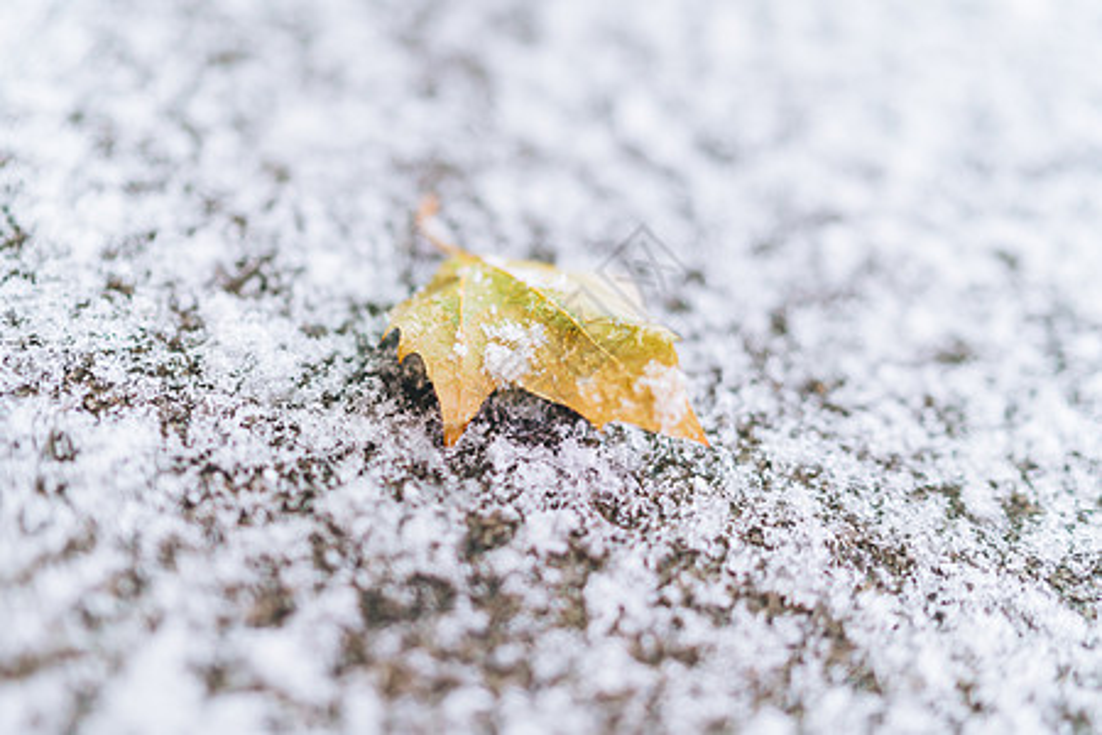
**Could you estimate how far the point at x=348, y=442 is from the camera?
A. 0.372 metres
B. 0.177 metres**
B.

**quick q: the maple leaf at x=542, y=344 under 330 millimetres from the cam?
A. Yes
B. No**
A.

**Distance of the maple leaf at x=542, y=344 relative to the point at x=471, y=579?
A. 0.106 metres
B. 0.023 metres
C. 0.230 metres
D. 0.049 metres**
D.

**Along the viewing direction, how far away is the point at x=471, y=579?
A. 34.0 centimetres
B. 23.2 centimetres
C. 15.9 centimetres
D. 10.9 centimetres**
C.

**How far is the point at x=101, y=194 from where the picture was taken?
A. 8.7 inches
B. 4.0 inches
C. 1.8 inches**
A.

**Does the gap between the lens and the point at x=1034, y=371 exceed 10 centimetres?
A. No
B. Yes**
B.

